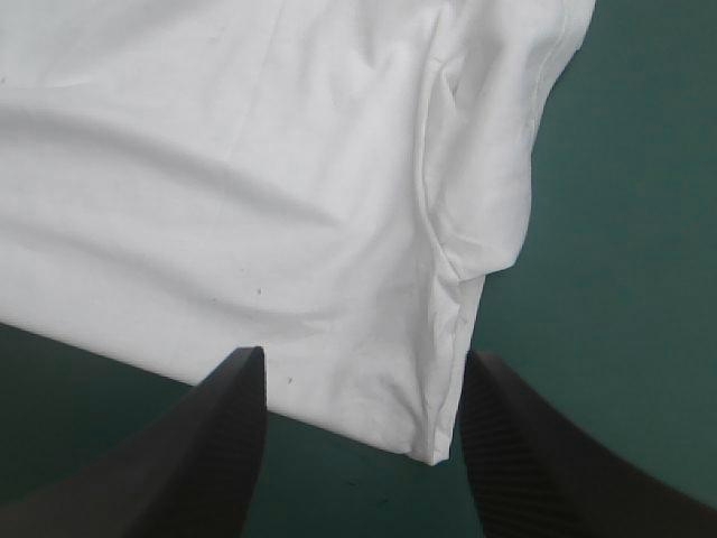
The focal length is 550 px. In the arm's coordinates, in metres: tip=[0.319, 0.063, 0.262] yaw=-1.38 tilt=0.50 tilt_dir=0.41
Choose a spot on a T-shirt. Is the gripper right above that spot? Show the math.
T-shirt: at (292, 178)
Going straight down, the gripper lands at: (397, 346)
Error right in the picture: about -0.060 m
Error up in the picture: about 0.092 m
Picture right, in the arm's axes = (cos(yaw), sin(yaw)) = (cos(-1.38), sin(-1.38)) = (0.190, -0.982)
Picture up, in the arm's axes = (-sin(yaw), cos(yaw)) = (0.982, 0.190)
Move = error right * picture right + error up * picture up = -0.060 * (0.190, -0.982) + 0.092 * (0.982, 0.190) = (0.079, 0.076) m
Target = tip + move = (0.319, 0.063) + (0.079, 0.076) = (0.398, 0.139) m
Distance to move = sqrt(0.079^2 + 0.076^2) = 0.110 m
Lined up (within 0.02 m)? 0.110 >= 0.02, so no
